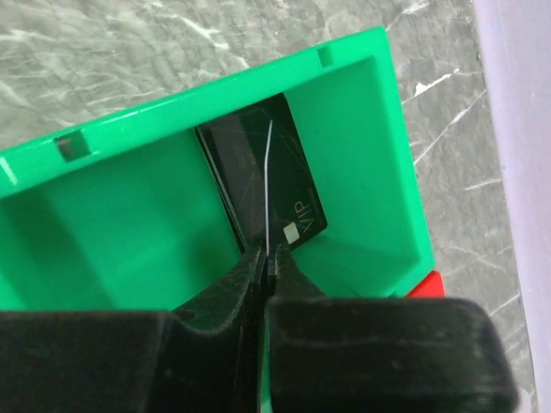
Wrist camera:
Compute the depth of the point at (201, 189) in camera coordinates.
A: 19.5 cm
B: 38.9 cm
A: 19.5 cm
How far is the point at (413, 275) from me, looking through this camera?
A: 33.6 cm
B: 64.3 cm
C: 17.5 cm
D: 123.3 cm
C: 17.5 cm
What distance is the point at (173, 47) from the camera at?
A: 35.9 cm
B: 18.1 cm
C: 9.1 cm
B: 18.1 cm
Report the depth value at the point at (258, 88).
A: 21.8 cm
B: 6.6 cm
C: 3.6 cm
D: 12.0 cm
D: 12.0 cm
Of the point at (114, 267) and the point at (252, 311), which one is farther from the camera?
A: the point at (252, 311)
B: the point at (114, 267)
B: the point at (114, 267)
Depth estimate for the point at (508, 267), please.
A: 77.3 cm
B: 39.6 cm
B: 39.6 cm
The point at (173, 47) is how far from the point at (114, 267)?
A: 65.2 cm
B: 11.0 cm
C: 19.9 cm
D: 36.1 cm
B: 11.0 cm
